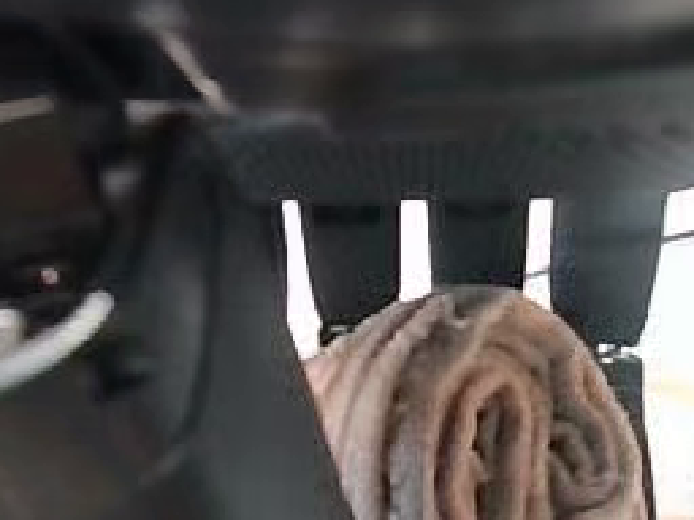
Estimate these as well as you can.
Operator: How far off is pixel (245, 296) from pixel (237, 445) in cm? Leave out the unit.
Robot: 1.2
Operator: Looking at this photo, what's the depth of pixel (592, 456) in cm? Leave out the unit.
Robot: 9.1
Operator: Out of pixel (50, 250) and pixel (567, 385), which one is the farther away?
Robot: pixel (567, 385)
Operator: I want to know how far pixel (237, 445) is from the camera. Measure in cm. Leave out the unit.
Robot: 6.6
